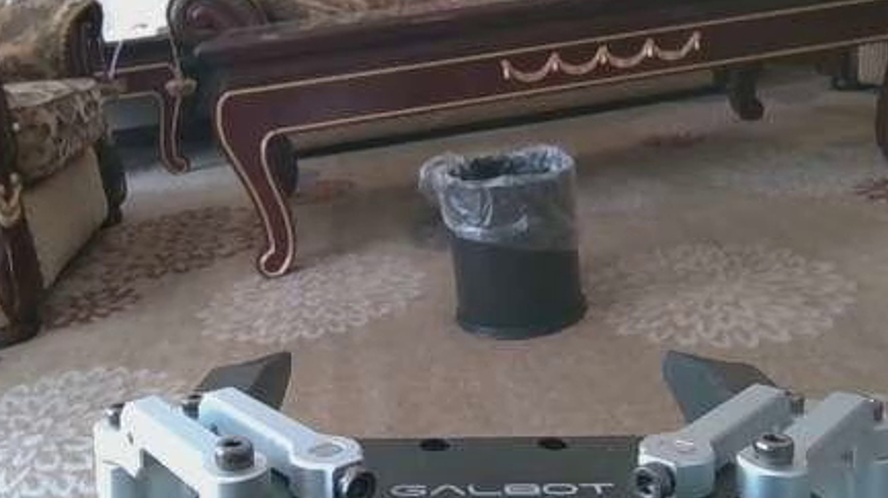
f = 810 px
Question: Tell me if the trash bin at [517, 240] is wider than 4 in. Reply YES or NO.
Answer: YES

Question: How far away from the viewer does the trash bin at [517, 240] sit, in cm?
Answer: 126.2 cm

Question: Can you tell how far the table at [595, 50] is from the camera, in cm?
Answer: 175.9 cm

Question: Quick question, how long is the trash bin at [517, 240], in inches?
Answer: 12.9 in

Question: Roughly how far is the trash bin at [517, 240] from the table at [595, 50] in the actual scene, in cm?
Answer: 66.3 cm

